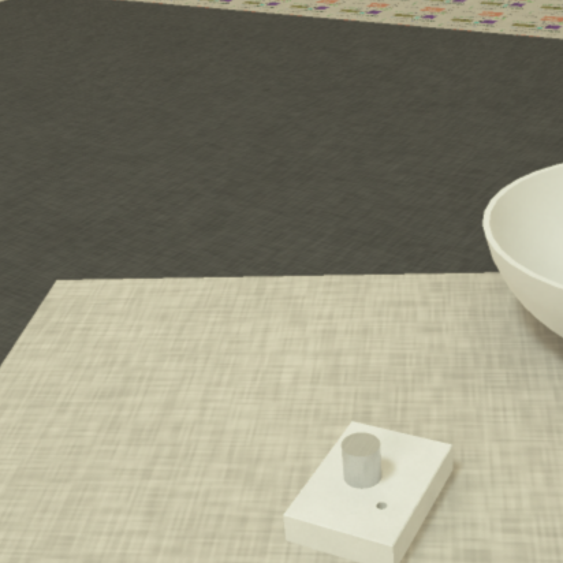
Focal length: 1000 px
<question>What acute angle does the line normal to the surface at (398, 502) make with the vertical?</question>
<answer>0 deg</answer>
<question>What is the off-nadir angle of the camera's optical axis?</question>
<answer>62 deg</answer>
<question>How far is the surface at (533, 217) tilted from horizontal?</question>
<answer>64 deg</answer>
